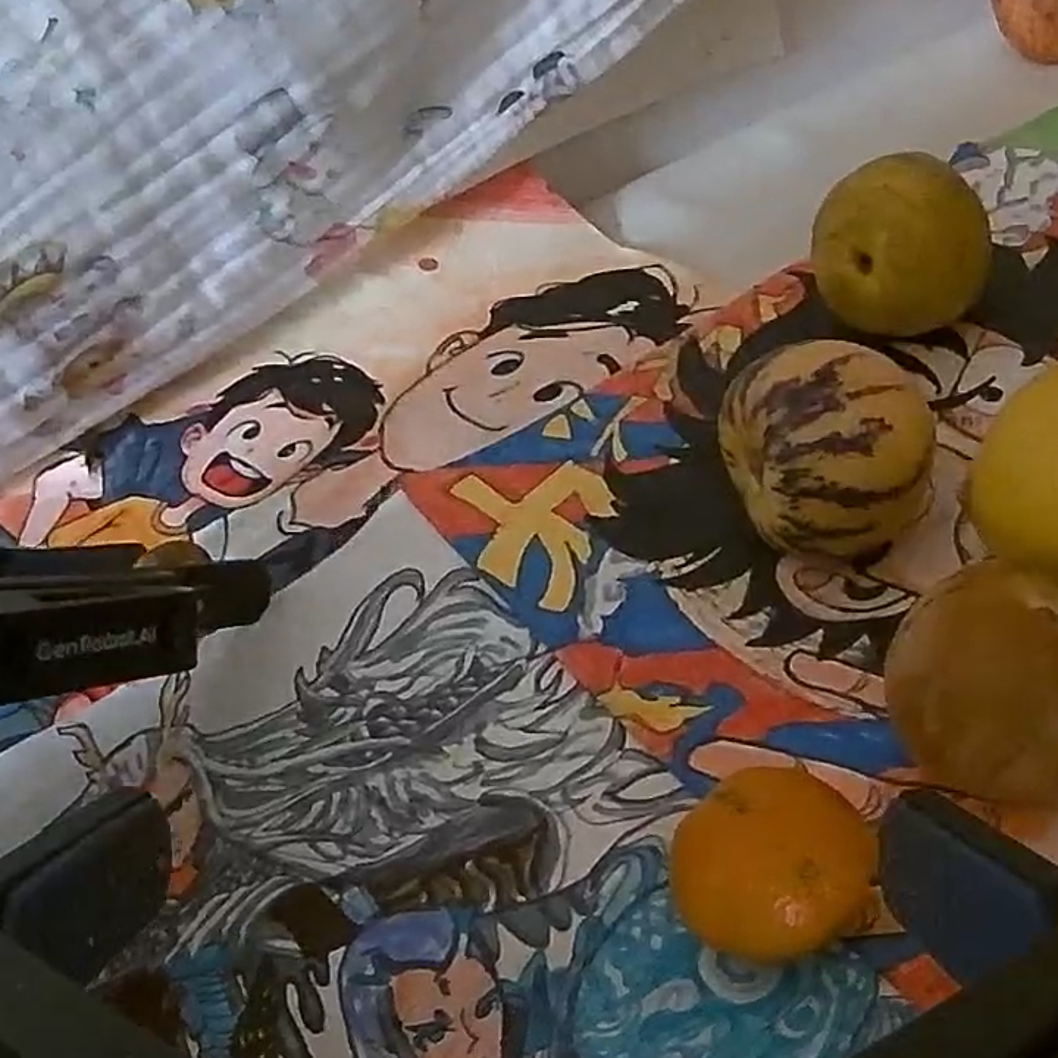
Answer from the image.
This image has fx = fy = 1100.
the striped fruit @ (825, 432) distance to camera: 24 cm.
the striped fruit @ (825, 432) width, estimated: 5 cm.
